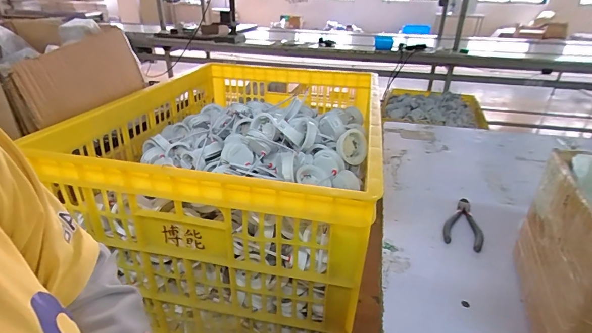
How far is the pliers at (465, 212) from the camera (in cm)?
50.2
